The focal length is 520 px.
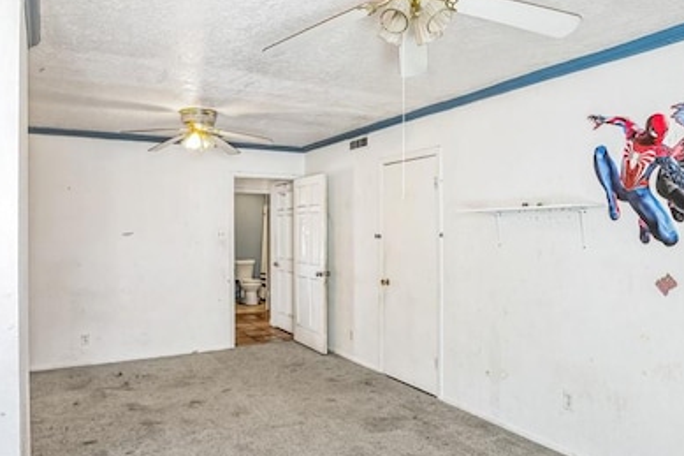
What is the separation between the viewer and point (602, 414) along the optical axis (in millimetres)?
3053

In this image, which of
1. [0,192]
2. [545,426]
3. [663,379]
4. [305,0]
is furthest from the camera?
[545,426]

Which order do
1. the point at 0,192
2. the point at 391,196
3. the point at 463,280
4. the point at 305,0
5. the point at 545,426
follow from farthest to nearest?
the point at 391,196, the point at 463,280, the point at 545,426, the point at 305,0, the point at 0,192

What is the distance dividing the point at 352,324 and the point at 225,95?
2.73m

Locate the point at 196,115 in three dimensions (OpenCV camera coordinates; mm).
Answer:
(-1194, -917, 4180)

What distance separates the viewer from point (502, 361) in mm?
3683

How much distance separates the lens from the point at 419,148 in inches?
176

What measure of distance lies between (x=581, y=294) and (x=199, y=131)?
3014mm

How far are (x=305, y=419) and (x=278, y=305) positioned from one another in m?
3.35

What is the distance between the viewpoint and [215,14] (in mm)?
2375

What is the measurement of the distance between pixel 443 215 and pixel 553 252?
1025 millimetres

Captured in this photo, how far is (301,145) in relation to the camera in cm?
616

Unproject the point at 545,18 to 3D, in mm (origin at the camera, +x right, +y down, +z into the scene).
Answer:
(733, -758, 1917)

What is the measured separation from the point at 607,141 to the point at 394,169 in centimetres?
206

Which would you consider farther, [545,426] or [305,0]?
[545,426]

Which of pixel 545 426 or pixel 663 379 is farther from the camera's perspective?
pixel 545 426

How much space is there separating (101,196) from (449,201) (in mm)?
3453

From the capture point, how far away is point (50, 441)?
330cm

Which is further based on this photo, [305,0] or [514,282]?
[514,282]

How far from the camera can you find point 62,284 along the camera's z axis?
499 cm

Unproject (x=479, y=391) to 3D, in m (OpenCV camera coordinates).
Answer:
(0.99, 1.19, 3.88)

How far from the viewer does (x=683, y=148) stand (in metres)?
2.68

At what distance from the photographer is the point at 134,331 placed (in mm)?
5348
